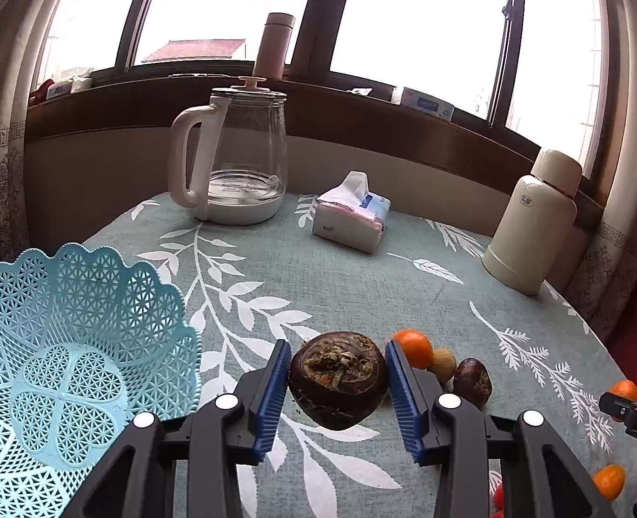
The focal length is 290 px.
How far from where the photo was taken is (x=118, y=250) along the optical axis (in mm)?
265

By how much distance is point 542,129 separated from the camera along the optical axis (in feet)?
2.095

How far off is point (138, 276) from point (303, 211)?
1.038 ft

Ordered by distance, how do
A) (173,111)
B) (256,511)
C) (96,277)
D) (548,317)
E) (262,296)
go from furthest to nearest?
(173,111) > (548,317) > (262,296) > (96,277) > (256,511)

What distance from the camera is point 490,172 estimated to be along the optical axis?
0.593 m

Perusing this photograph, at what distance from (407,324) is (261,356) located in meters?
0.146

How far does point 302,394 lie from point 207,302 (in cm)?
17.3

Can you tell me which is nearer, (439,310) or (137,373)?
(137,373)

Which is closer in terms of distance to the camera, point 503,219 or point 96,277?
point 96,277

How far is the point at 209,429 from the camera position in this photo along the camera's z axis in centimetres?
6.2

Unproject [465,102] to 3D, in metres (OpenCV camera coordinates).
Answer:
(0.413, -0.463, 0.662)

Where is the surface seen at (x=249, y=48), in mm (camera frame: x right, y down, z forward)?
(-188, -549, 585)

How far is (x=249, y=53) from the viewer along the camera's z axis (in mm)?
591

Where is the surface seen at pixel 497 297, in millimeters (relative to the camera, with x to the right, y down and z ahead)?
(251, 51, 344)

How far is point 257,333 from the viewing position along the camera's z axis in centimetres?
22.5

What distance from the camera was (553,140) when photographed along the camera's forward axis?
65.2cm

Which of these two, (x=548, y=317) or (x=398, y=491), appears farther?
(x=548, y=317)

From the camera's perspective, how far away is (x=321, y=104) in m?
0.528

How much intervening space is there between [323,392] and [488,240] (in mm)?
595

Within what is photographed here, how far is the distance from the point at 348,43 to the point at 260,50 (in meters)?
0.261

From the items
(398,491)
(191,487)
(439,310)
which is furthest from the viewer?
(439,310)

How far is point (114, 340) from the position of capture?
0.562ft

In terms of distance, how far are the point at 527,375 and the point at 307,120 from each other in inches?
22.49
